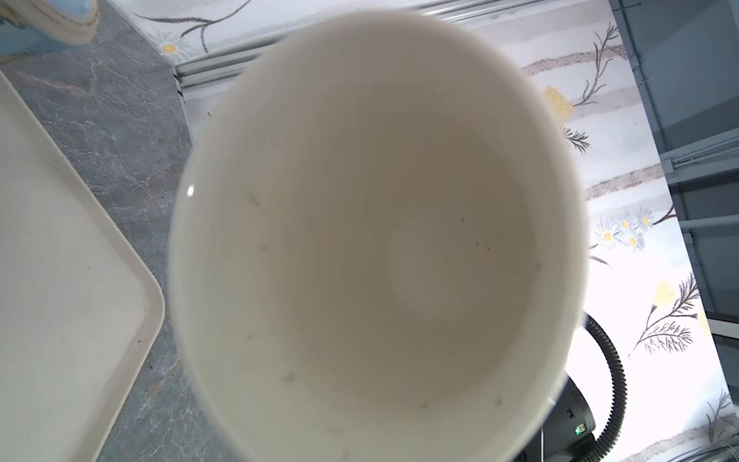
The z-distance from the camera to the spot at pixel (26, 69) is 28 cm.
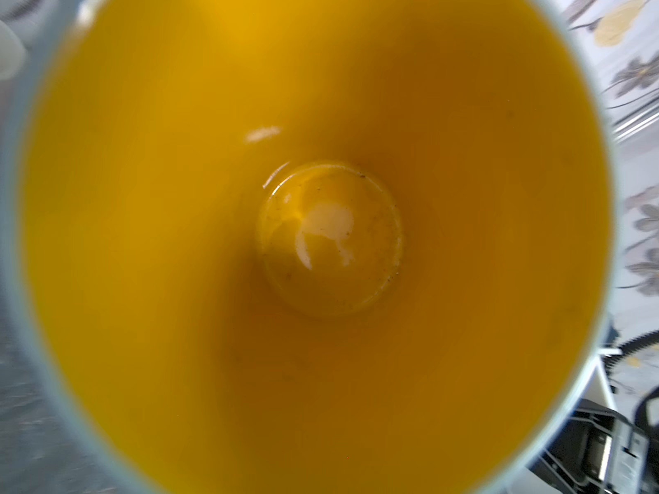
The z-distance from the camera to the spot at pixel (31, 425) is 22 cm.
